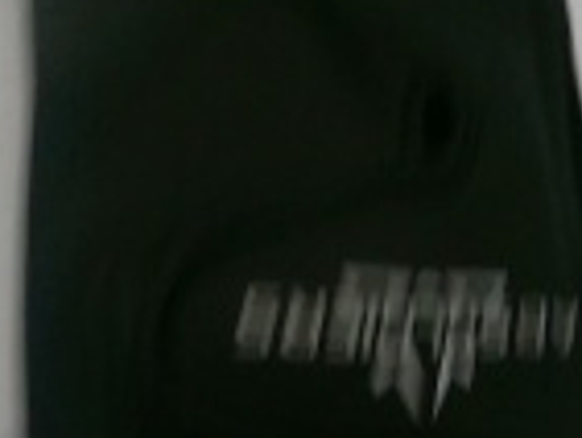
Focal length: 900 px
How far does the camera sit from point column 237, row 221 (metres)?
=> 0.123 metres
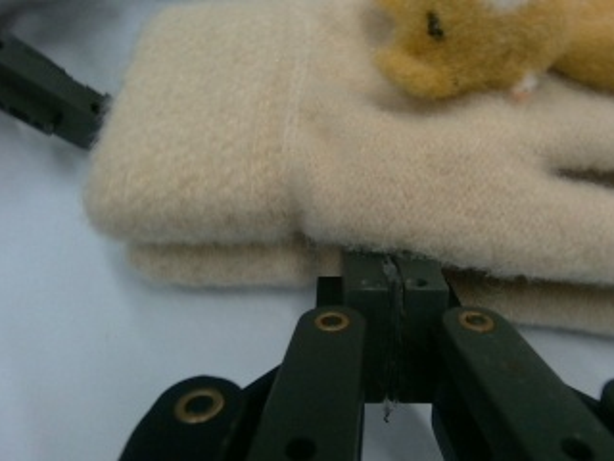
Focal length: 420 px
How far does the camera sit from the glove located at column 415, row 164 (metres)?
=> 0.091 metres
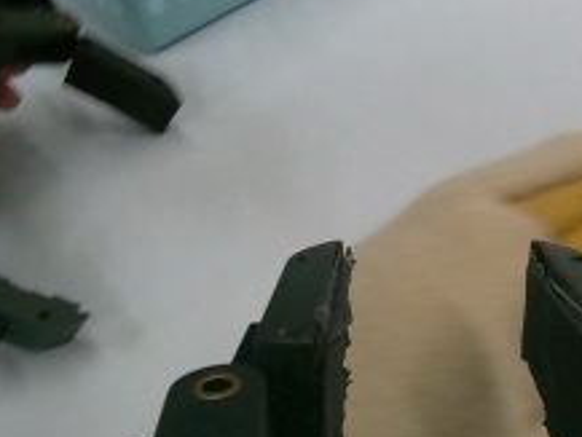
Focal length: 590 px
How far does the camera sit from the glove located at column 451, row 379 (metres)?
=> 0.144 metres
